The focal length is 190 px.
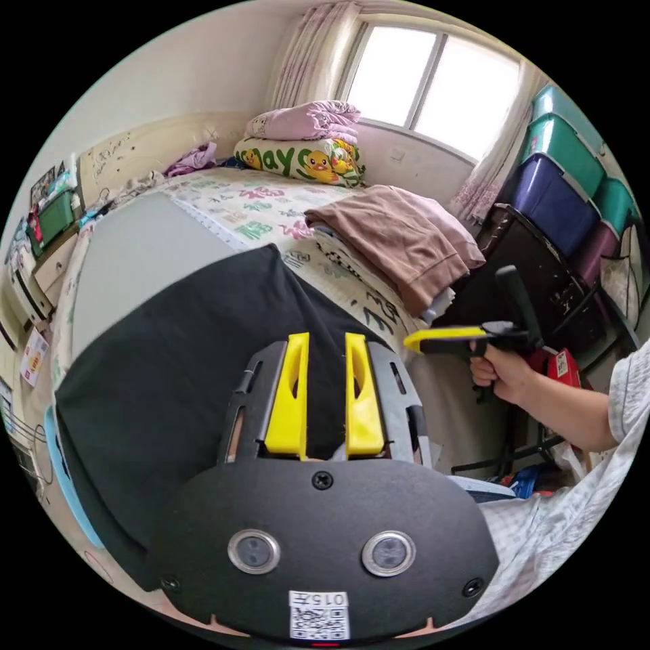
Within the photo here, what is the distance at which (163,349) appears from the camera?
0.26 meters

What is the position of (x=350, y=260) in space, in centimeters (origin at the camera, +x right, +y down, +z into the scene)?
(6.8, -20.5, 52.3)

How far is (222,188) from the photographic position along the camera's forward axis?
33.52 inches

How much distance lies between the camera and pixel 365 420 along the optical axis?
2.75 inches

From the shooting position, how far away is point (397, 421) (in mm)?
68

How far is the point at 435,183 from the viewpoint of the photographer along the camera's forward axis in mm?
1161

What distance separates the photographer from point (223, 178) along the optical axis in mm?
1021

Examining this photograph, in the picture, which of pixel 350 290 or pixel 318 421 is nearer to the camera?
pixel 318 421

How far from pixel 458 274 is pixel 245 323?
607mm

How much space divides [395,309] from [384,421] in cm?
44.3

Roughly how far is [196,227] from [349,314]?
64.1 cm

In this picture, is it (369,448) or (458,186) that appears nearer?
(369,448)

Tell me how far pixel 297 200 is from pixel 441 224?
0.70 metres

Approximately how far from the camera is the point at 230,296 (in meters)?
0.35

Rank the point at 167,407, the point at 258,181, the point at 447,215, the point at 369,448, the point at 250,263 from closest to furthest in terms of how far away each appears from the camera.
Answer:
the point at 369,448 < the point at 167,407 < the point at 250,263 < the point at 447,215 < the point at 258,181

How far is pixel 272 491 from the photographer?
42mm

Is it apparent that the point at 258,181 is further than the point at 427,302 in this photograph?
Yes

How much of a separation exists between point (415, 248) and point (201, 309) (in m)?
0.57

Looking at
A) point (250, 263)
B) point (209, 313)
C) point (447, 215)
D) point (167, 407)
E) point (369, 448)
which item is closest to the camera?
point (369, 448)

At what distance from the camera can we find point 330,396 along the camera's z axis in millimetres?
296

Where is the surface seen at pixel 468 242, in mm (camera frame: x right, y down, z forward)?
(644, -406, 661)

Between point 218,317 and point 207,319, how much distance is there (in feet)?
0.07

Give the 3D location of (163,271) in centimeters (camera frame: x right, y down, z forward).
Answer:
(-44.2, -16.1, 38.4)
